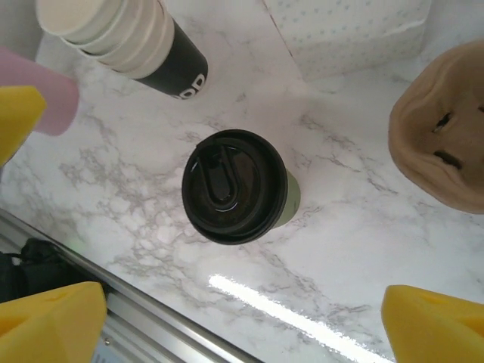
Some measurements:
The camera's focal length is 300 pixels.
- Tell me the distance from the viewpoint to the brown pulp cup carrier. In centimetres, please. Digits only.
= 24.3
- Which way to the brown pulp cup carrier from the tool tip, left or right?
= right
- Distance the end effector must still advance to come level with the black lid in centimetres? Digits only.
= 12.2
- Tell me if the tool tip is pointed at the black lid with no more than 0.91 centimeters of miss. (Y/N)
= N.
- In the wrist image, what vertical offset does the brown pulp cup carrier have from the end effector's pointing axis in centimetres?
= 0.7 up
